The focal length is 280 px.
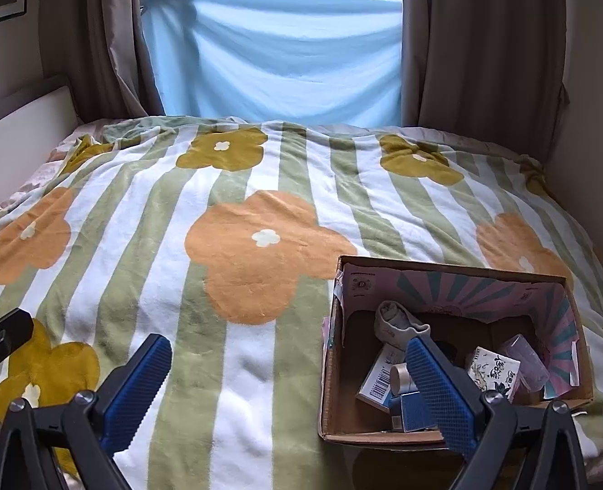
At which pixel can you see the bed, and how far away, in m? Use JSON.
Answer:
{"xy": [241, 357], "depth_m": 0.323}

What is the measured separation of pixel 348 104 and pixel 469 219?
0.777m

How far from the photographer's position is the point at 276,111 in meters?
1.096

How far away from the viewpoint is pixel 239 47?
2.991 ft

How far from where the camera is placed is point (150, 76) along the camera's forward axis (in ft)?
2.906

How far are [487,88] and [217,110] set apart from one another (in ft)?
3.718

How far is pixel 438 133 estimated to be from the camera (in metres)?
0.861

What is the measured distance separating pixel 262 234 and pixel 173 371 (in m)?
0.257

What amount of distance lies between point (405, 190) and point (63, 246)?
2.443 ft

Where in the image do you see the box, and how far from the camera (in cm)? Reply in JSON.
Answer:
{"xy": [460, 357], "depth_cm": 28.3}

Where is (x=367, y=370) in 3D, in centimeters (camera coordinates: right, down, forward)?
(7.5, 13.8, 28.3)

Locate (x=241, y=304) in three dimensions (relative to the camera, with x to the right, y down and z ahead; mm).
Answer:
(-81, 81, 368)

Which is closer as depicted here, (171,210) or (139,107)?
(171,210)

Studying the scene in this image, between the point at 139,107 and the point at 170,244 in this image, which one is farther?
the point at 139,107

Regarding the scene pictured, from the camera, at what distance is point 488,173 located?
2.380ft

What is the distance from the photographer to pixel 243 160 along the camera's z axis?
2.210ft

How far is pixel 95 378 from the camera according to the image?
26.4cm

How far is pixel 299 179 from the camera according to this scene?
2.027ft

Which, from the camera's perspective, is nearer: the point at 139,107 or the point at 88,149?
the point at 88,149
